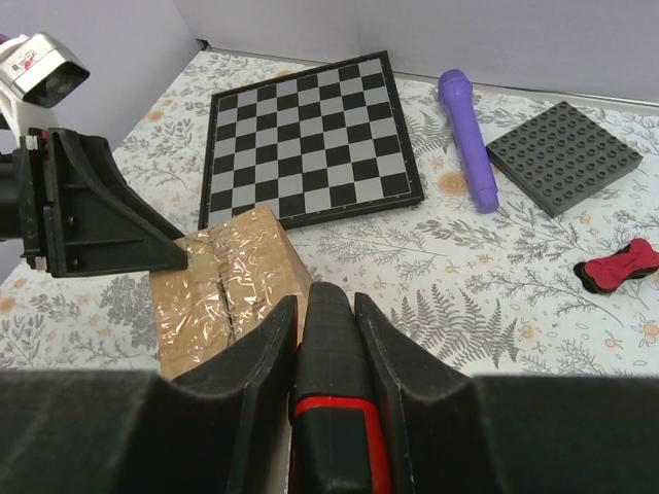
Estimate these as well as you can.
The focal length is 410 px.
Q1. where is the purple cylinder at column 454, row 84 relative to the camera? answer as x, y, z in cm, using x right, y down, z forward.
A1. (17.6, -23.5, 56.8)

